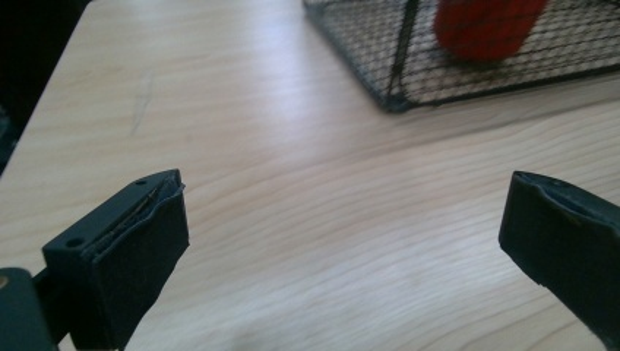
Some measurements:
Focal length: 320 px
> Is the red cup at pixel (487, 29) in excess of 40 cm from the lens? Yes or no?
no
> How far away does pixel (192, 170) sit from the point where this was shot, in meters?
0.184 m
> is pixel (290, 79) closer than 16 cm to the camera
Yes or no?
no
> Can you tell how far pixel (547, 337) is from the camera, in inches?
5.0 in
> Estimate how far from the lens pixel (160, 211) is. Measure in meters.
0.073 m
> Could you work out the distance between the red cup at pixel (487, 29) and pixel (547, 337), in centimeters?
21.1 cm
